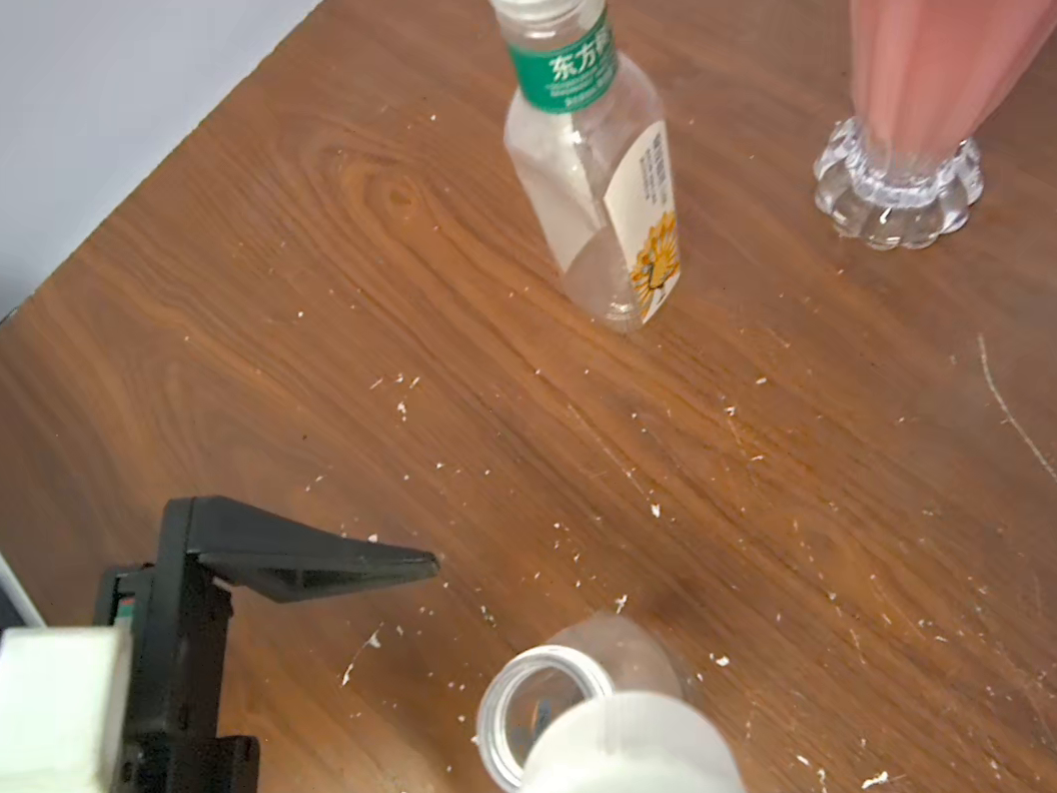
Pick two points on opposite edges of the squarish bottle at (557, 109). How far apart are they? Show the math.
True size ≈ 6.5 cm
Edge pixels: (504, 130), (647, 76)
Apparent size = √((647 - 504)² + (130 - 76)²) = 153 px
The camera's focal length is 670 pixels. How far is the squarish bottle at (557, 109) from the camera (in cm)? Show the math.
Depth = focal length × true size / apparent size = 670 × 6.5 / 153 = 28.5 cm
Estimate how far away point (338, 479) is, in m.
0.400
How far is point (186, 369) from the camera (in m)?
0.440
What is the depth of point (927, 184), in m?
0.374
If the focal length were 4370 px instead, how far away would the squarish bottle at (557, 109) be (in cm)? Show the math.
Depth = focal length × true size / apparent size = 4370 × 6.5 / 153 = 185.7 cm
